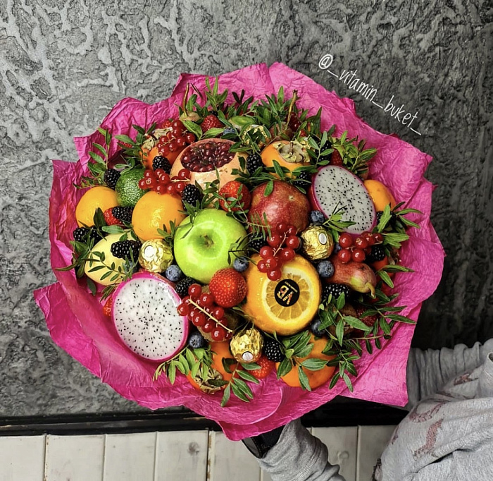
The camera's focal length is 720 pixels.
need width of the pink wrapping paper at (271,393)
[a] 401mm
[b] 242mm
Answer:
[a]
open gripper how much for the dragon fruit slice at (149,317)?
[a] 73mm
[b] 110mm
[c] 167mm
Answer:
[a]
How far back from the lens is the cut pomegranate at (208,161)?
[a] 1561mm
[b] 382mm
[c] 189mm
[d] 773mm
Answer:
[d]
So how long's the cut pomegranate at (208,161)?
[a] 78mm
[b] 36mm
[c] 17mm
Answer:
[a]
